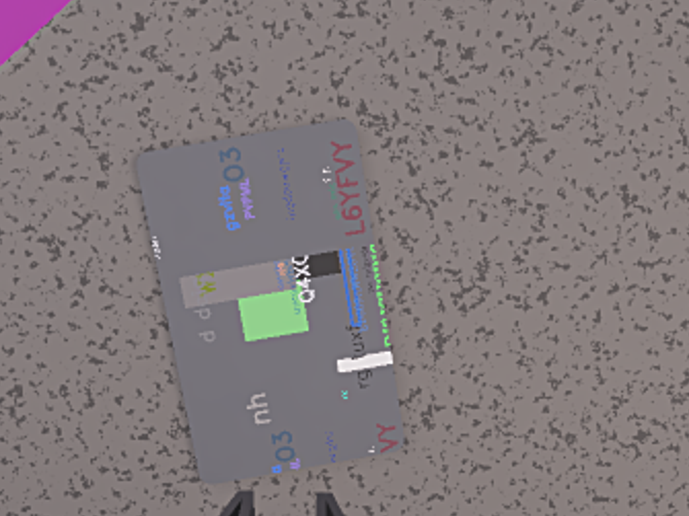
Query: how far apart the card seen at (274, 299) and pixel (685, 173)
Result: I'd say 10.9 cm.
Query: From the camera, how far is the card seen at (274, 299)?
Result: 22.0 cm.
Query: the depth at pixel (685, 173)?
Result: Roughly 22.5 cm.
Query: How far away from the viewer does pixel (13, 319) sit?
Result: Its depth is about 21.6 cm.
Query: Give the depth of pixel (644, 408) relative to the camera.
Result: 23.2 cm, roughly.
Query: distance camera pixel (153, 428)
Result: 22.2 cm, roughly.
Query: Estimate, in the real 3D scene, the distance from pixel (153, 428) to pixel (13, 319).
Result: 4.4 cm
